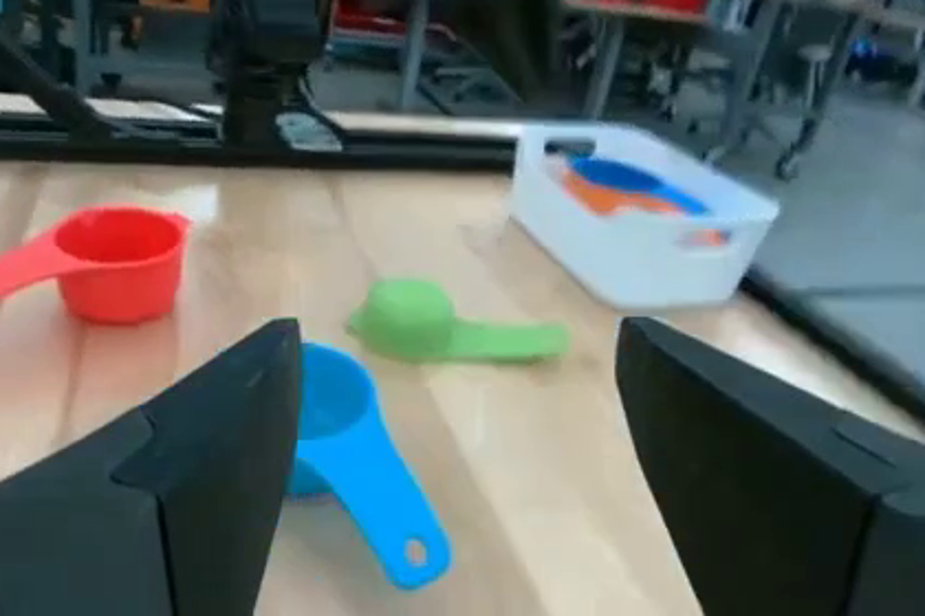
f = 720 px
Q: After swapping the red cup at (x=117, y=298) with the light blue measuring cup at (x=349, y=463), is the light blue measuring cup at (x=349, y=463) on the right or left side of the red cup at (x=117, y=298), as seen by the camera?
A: Left
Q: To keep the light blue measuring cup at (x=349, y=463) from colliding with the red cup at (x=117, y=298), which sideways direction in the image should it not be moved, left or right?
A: Left
